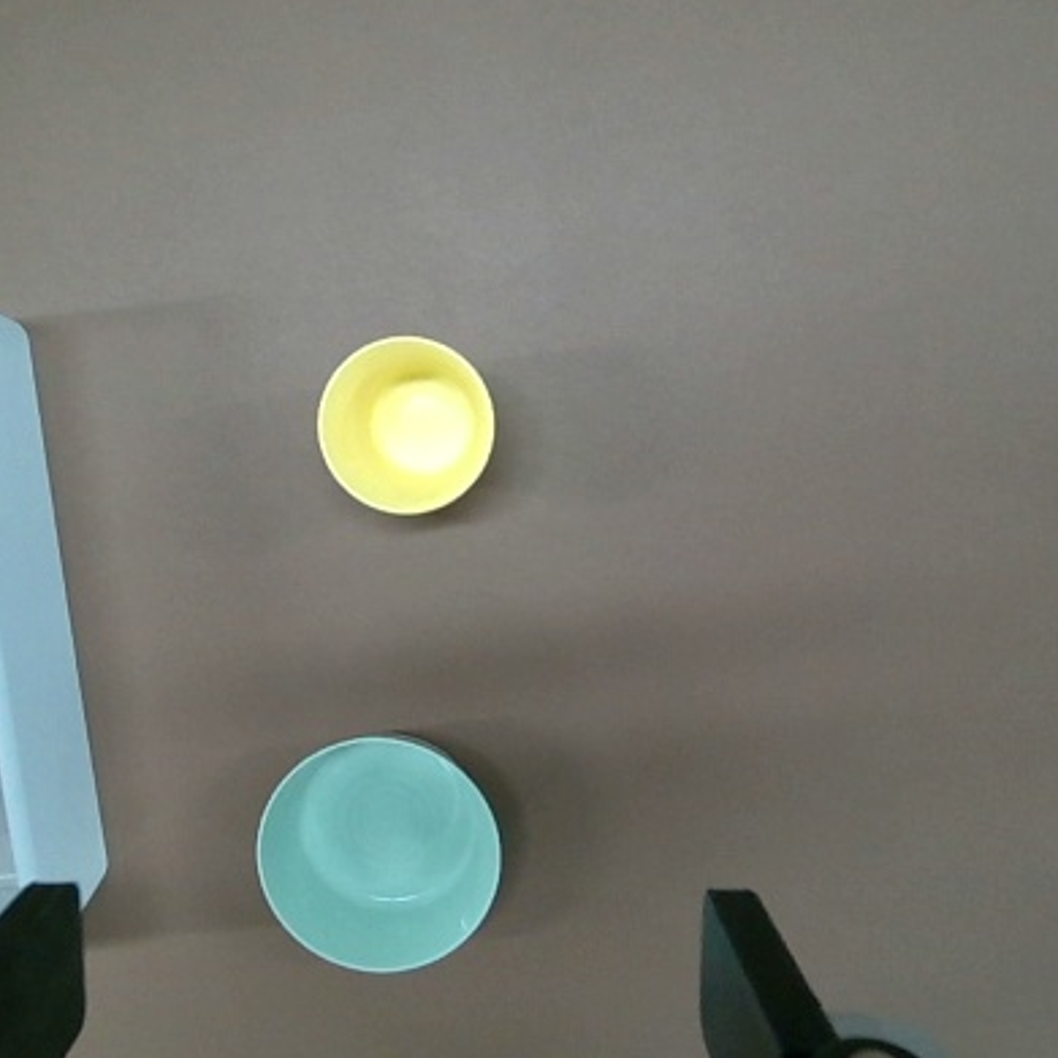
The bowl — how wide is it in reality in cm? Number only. 12.4
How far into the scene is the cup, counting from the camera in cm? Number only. 53.5
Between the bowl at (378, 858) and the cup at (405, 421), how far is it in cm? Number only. 23.2
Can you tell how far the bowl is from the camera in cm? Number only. 55.8
